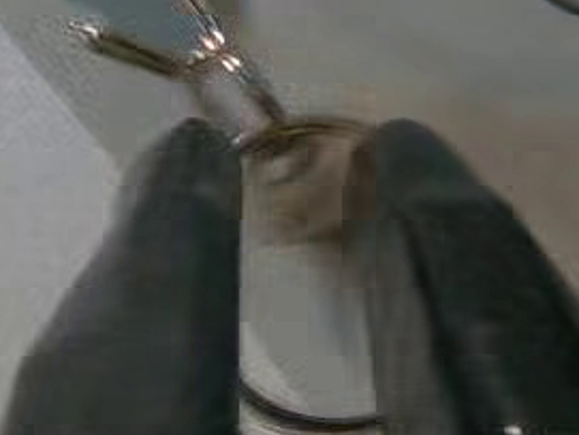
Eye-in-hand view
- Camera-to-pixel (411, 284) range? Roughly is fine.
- 8cm
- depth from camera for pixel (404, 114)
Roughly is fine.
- 11cm
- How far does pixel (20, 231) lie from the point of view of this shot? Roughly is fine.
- 19cm
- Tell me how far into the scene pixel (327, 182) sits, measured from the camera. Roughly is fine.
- 13cm
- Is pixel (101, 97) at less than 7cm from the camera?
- no
